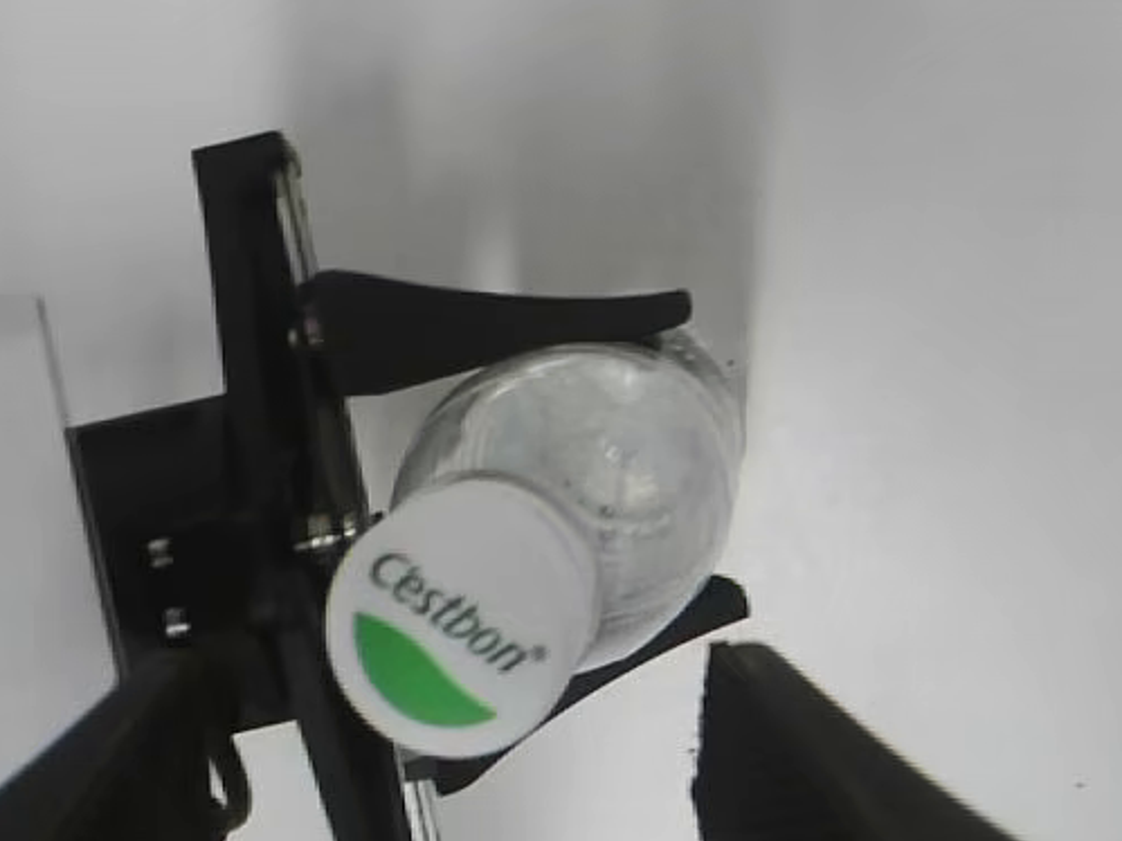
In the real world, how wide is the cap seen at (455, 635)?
36 millimetres
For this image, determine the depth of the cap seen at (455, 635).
133 millimetres
